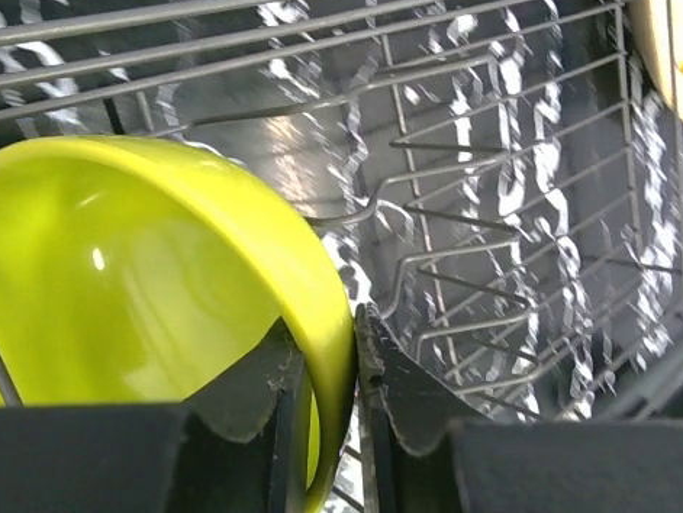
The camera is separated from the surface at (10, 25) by 0.178 m.
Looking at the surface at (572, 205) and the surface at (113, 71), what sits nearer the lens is the surface at (113, 71).
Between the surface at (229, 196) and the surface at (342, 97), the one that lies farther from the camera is the surface at (342, 97).
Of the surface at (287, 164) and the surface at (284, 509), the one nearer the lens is the surface at (284, 509).
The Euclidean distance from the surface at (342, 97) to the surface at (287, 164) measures 0.042 m.
